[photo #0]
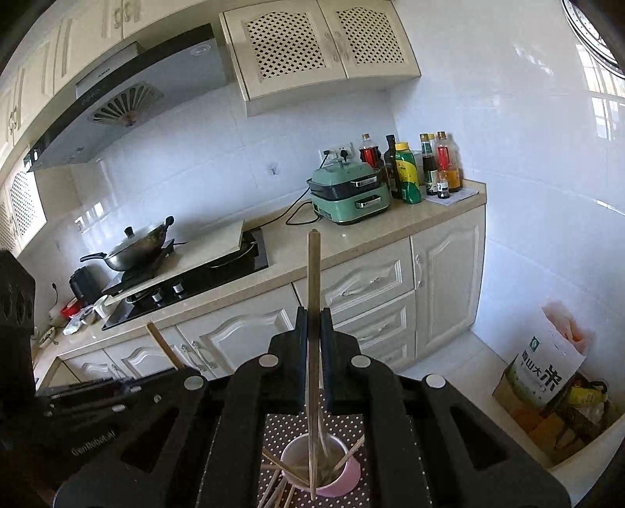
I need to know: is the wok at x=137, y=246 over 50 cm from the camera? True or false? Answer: True
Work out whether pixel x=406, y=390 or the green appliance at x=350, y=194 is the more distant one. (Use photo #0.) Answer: Farther: the green appliance at x=350, y=194
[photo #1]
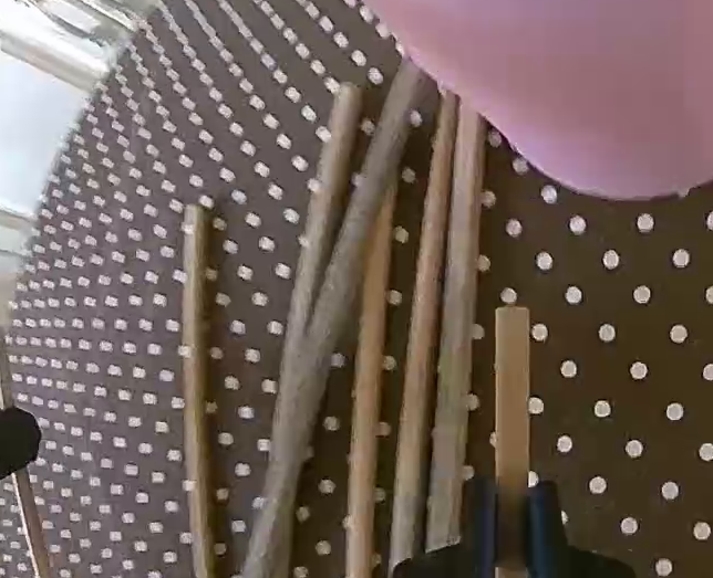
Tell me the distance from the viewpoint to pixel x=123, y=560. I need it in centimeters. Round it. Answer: The camera is 22 cm from pixel x=123, y=560.
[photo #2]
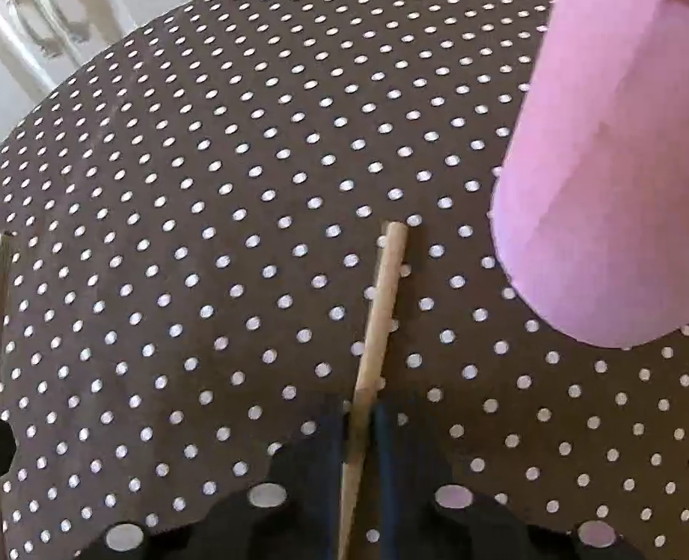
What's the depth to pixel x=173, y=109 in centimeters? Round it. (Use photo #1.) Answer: That's 26 cm.
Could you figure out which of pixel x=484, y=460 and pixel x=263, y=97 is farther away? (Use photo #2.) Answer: That's pixel x=263, y=97.
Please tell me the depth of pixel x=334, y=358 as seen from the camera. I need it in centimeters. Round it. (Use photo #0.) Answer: 8 cm or so.
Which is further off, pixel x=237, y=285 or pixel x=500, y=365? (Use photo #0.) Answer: Pixel x=500, y=365 is farther.
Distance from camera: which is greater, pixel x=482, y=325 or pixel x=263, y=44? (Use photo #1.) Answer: pixel x=263, y=44
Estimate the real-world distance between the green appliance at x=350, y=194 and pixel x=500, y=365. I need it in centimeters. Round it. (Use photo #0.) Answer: approx 110 cm
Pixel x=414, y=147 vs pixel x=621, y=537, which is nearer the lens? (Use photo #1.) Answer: Should be pixel x=621, y=537.
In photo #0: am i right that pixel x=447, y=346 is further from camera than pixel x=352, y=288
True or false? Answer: True
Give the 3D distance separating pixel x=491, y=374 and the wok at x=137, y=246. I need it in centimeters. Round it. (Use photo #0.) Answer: Just about 162 cm.
